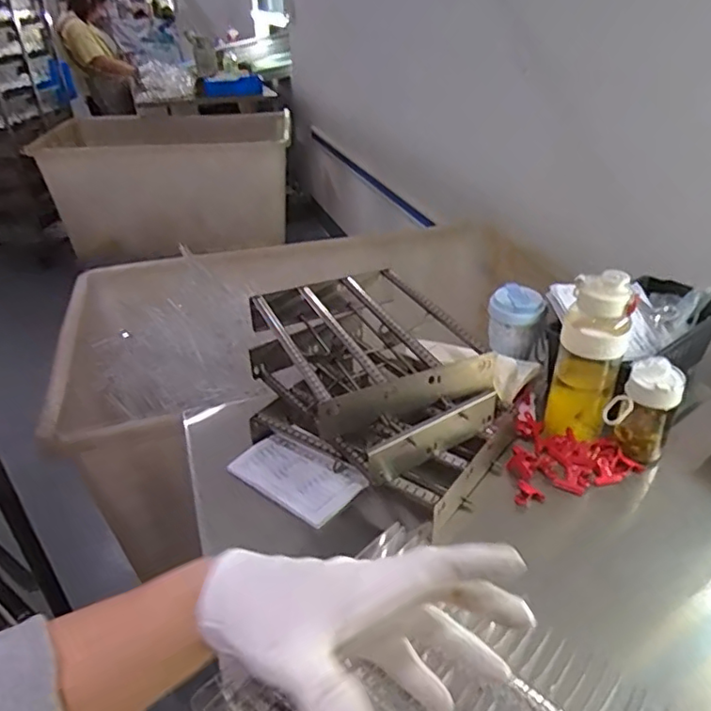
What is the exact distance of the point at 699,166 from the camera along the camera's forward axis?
2066mm

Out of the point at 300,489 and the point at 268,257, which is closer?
the point at 300,489

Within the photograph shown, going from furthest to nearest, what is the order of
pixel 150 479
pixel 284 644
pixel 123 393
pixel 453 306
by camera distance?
pixel 453 306, pixel 123 393, pixel 150 479, pixel 284 644

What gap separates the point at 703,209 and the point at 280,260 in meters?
1.541

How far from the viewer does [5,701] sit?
30.5 centimetres

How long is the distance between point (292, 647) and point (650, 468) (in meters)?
0.738

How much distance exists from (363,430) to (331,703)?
1.765 feet

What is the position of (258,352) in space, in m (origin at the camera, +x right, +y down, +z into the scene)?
(-0.147, -0.005, 0.901)

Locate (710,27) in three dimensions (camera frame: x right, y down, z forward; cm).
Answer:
(111.6, -103.0, 186.3)

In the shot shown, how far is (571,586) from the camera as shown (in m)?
0.839

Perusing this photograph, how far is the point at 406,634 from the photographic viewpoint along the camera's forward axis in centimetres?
32.3

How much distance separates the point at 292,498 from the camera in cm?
77.8

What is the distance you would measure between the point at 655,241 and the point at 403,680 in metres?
2.271

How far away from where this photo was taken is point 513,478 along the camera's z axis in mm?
817

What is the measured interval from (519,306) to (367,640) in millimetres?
734

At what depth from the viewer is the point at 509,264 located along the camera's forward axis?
6.411 feet

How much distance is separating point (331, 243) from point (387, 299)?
0.865m

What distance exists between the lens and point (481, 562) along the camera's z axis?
0.291 meters

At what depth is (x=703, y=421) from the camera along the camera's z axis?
1.049 metres

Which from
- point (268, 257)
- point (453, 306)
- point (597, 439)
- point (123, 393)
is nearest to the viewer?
point (597, 439)

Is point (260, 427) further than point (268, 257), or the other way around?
point (268, 257)

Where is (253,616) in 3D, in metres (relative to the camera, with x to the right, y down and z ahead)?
(-0.050, 0.127, 0.288)

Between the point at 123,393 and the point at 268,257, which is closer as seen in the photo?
the point at 123,393
